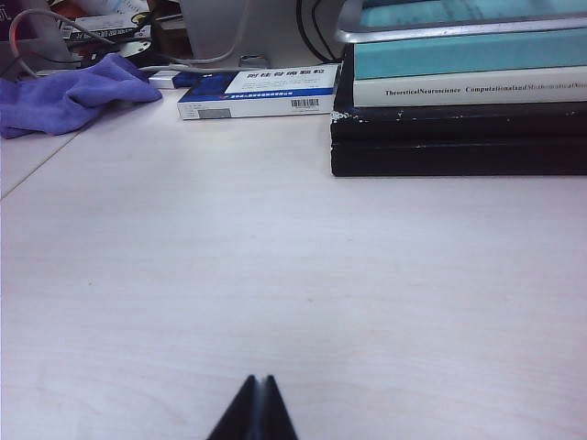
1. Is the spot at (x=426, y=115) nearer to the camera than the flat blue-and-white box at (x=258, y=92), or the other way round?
The spot at (x=426, y=115).
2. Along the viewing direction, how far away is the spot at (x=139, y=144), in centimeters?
About 46.6 centimeters.
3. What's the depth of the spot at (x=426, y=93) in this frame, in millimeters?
About 345 millimeters.
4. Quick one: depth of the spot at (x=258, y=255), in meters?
About 0.301 meters.
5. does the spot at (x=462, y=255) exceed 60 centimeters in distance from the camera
No.
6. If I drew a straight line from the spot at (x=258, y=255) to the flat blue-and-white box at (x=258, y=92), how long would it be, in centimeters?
About 25.8 centimeters.
